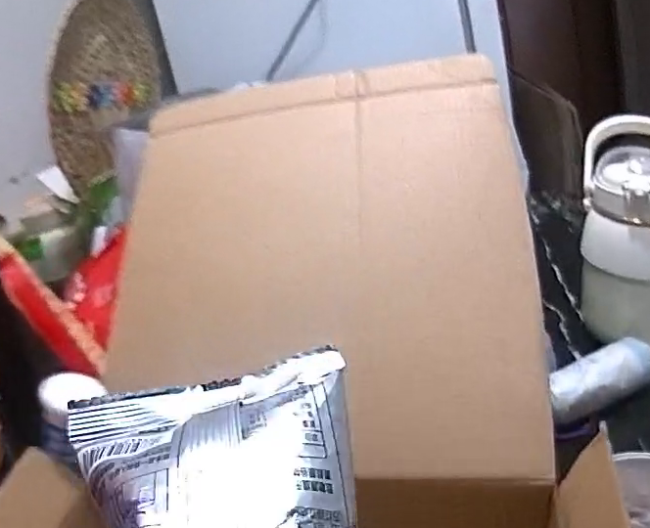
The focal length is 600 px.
Input: As seen in the photo, which lies farther from the camera: the spot at pixel (354,2) or the spot at pixel (362,79)?
1: the spot at pixel (362,79) 2: the spot at pixel (354,2)
Output: 2: the spot at pixel (354,2)
Input: Camera distance of the spot at pixel (509,221)?
1: 15.0 cm 2: 42.5 cm 3: 21.3 cm 4: 30.0 cm
Output: 4: 30.0 cm
Input: closer to camera: the spot at pixel (277,173) or the spot at pixel (385,283)?
1: the spot at pixel (385,283) 2: the spot at pixel (277,173)
Output: 1: the spot at pixel (385,283)
